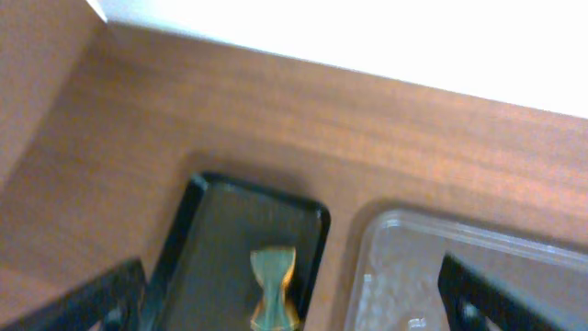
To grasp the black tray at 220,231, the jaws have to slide left.
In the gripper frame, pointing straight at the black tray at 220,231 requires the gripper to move down.
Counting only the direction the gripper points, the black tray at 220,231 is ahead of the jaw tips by 10 inches.
